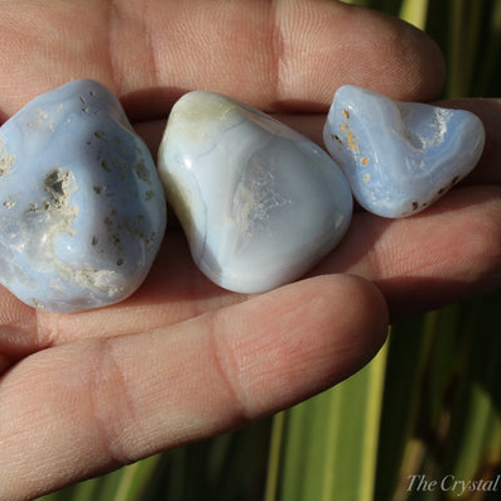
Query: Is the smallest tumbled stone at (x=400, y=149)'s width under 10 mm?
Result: Nope
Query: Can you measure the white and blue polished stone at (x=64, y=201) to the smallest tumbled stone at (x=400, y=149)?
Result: Just about 54 mm.
